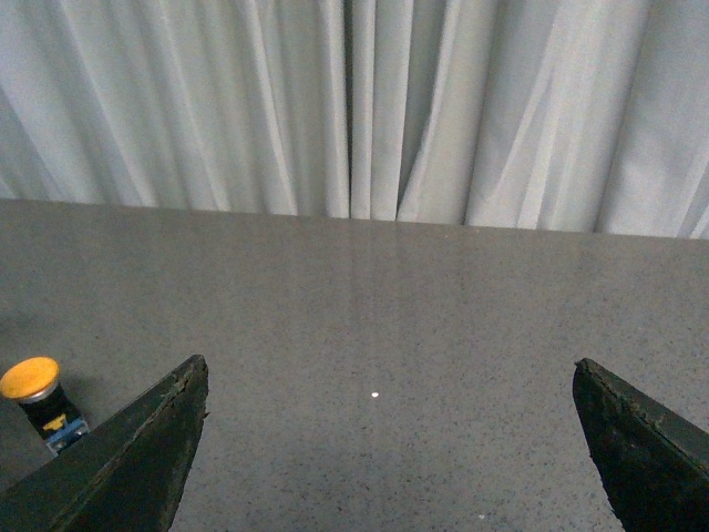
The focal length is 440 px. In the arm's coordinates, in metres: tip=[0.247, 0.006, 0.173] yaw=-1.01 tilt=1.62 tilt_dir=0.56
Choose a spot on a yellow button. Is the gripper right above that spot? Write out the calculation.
Yellow button: pixel (33, 376)
Going straight down, the gripper lands: below the picture
Error right in the picture: about -0.254 m
Error up in the picture: about 0.176 m
Picture right, in the arm's axes = (cos(yaw), sin(yaw)) = (cos(-1.01), sin(-1.01)) = (0.532, -0.847)
Picture up, in the arm's axes = (-sin(yaw), cos(yaw)) = (0.847, 0.532)
Move = error right * picture right + error up * picture up = -0.254 * (0.532, -0.847) + 0.176 * (0.847, 0.532) = (0.014, 0.309) m
Target = tip + move = (0.247, 0.006) + (0.014, 0.309) = (0.261, 0.315) m
Length of the move = sqrt(0.014^2 + 0.309^2) = 0.309 m
Lined up (within 0.02 m)? 0.309 >= 0.02, so no
